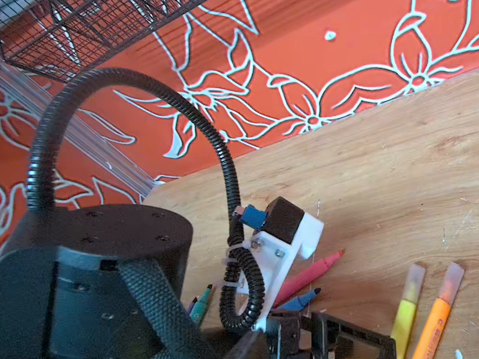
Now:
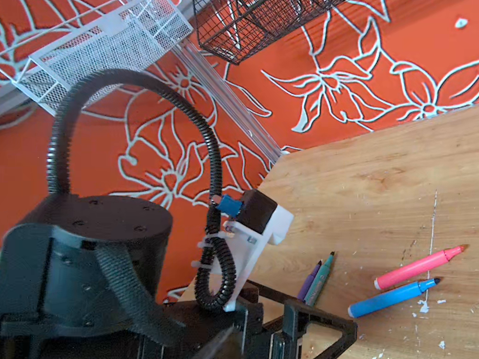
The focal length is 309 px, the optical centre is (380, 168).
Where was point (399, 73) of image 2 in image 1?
[277, 86]
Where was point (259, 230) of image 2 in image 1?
moved
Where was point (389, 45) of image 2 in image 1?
[262, 58]
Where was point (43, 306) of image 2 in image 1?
moved
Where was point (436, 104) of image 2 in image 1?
[320, 116]
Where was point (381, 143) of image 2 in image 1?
[266, 160]
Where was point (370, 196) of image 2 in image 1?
hidden
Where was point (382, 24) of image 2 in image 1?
[251, 36]
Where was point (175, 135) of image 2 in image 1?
out of view
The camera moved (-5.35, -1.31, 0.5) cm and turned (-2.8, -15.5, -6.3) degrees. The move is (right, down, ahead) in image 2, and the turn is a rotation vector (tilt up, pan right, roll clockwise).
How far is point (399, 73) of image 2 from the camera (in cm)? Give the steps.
In image 1: (277, 86)
Lens distortion: small, but non-square pixels can throw off triangulation
Estimated depth ≈ 62.5 cm
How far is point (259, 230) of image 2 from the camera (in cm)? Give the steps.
In image 1: it moved, so can't triangulate
Estimated depth ≈ 26.7 cm
